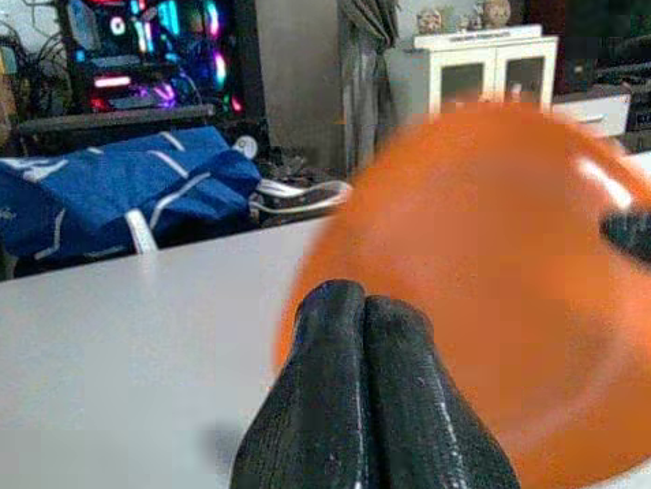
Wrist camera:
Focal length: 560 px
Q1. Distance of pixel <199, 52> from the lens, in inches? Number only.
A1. 46.9

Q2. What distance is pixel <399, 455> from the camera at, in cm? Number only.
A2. 6.0

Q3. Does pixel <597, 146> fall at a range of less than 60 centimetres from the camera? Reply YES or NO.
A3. YES

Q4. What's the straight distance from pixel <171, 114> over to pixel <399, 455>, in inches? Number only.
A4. 40.6

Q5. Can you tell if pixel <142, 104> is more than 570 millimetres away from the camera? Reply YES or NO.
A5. YES

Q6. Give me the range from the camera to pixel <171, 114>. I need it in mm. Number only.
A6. 1014

